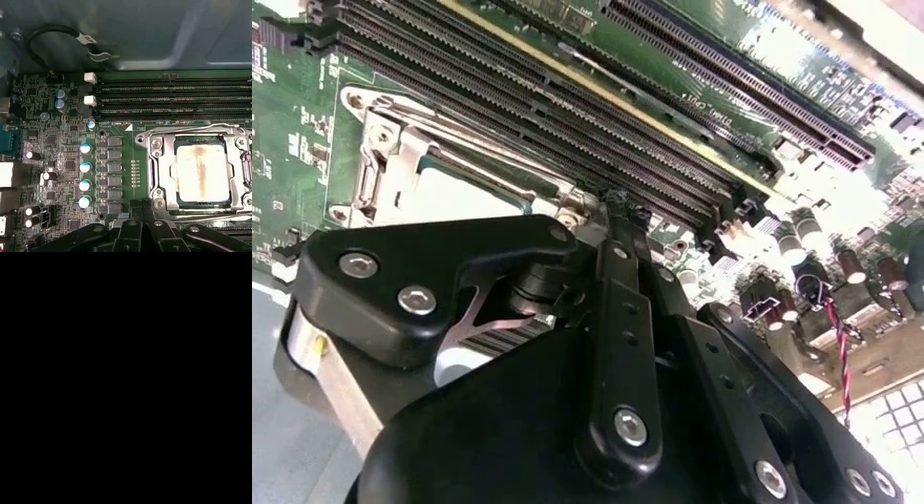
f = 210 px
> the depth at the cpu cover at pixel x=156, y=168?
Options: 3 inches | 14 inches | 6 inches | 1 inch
6 inches
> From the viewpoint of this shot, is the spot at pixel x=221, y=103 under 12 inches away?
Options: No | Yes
Yes
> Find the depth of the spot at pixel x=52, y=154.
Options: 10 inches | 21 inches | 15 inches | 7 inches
7 inches
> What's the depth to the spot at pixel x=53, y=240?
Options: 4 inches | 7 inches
4 inches
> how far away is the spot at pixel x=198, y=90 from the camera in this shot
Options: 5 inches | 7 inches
7 inches
